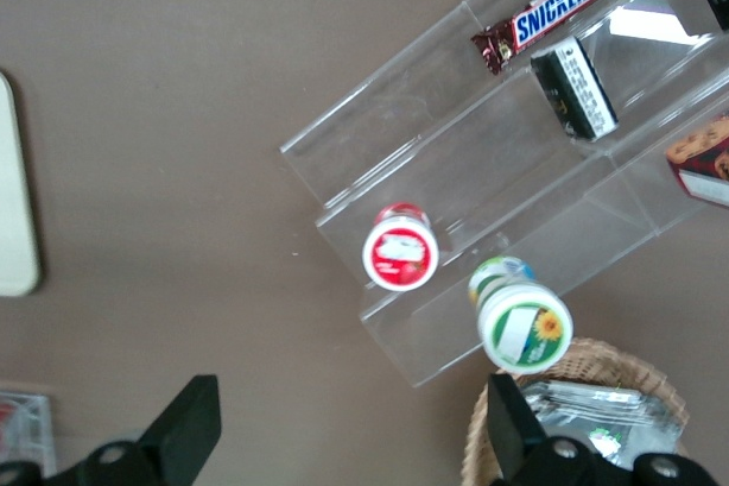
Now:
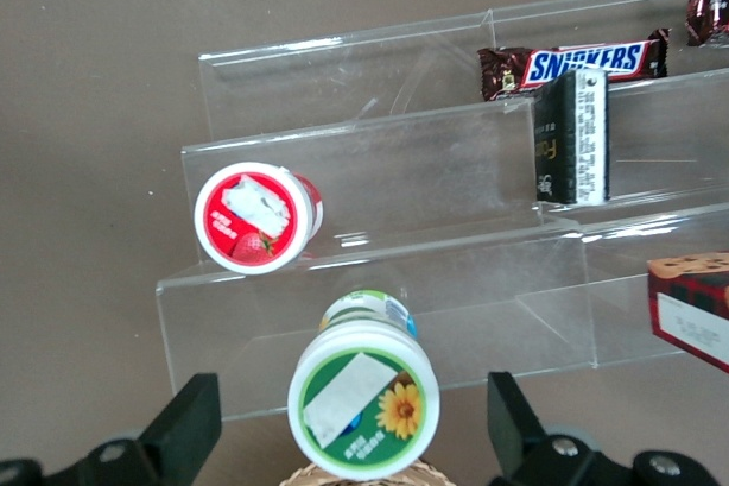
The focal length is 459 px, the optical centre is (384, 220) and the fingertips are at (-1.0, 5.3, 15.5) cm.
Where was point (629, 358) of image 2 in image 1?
[679, 217]
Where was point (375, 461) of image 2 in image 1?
[547, 357]
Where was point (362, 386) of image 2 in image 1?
[522, 325]
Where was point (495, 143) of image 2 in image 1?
[519, 109]
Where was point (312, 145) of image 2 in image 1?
[397, 179]
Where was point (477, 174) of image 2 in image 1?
[517, 138]
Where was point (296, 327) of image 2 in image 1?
[454, 301]
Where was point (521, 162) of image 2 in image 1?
[544, 111]
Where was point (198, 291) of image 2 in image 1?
[387, 309]
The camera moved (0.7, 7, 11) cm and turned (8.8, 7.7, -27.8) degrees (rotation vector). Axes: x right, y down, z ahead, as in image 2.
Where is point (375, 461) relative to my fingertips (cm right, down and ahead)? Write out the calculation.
Match in image 1: (547, 357)
Lens distortion: small, but there's too little parallax to triangulate reliably
Depth ≈ 16.3 cm
Right of the camera = (x - centre x) · depth / focal length = (375 - 384) · 16.3 / 459 = -0.3 cm
Down from the camera = (y - centre y) · depth / focal length = (461 - 220) · 16.3 / 459 = 8.6 cm
Offset = (right, down, depth) - fingertips = (-0.3, 8.6, 16.3) - (-1.0, 5.3, 15.5) = (0.7, 3.3, 0.8) cm
If I closed now, would that point be between the fingertips? no
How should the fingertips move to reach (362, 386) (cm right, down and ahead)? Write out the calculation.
Match in image 1: (522, 325)
Lens distortion: small
With the camera's turn undone = (522, 325) rotated by (-8.8, -7.7, 27.8) degrees = (382, 437)
Disparity in y = 437 - 386 = 51 px
Pixels from centre = 437 - 220 = 217 px
Depth = (focal length · move down - pixels from centre · move ahead) / disparity = (459 · 7 - 217 · 11) / 51 = (3213 - 2387) / 51 = 826 / 51 = 16.2 cm
Right of the camera = (x - centre x) · depth / focal length = (362 - 384) · 16.2 / 459 = -0.8 cm
Down from the camera = (y - centre y) · depth / focal length = (386 - 220) · 16.2 / 459 = 5.9 cm
Offset = (right, down, depth) - fingertips = (-0.8, 5.9, 16.2) - (-1.0, 5.3, 15.5) = (0.2, 0.6, 0.7) cm
If I closed now, would that point be between the fingertips? maybe
